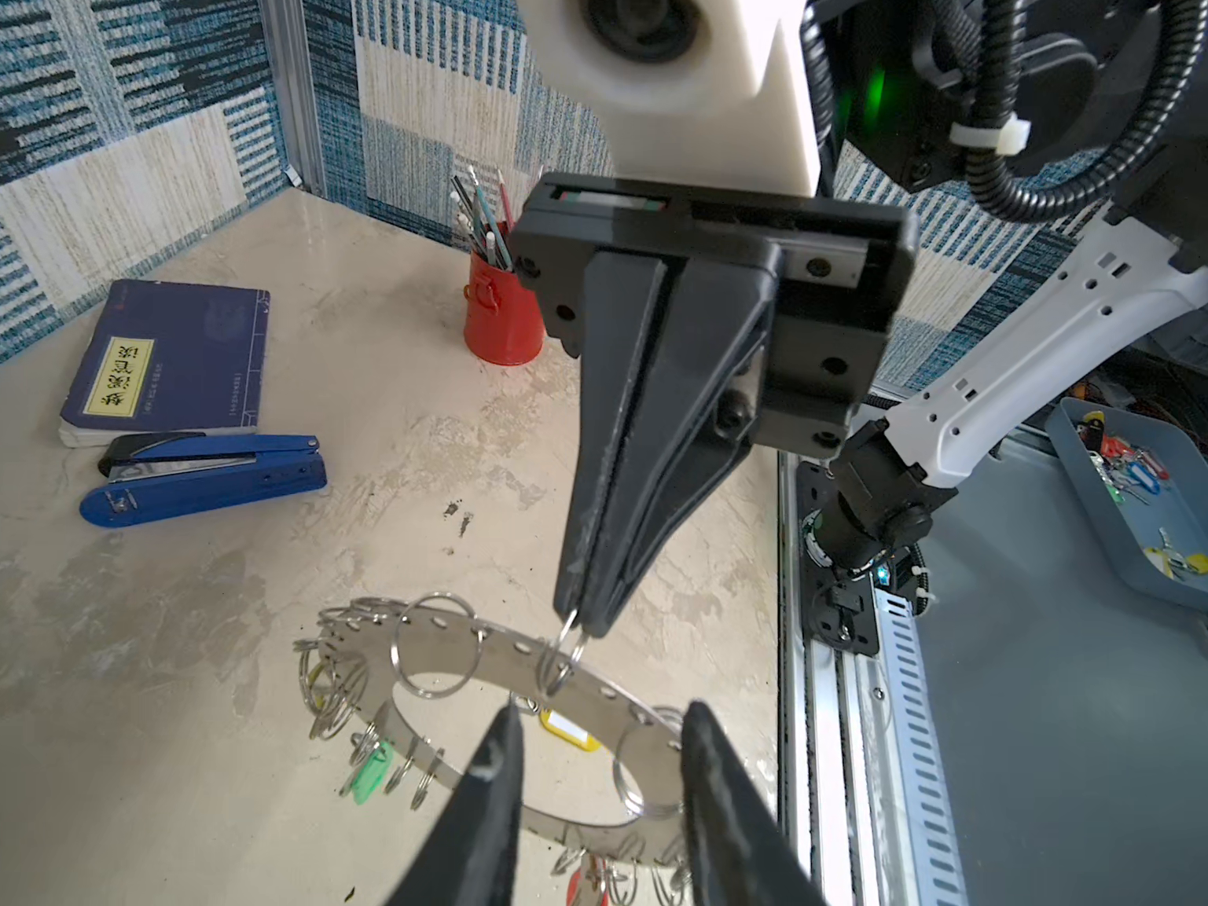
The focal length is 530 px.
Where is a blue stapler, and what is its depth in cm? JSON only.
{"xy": [172, 472], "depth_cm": 40.4}
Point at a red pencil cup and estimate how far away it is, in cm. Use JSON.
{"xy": [502, 325], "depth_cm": 56.9}
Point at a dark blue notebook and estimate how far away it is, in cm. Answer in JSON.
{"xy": [172, 361], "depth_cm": 48.1}
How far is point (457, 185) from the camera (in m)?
0.51
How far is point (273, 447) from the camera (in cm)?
43.6
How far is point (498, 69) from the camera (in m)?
0.62
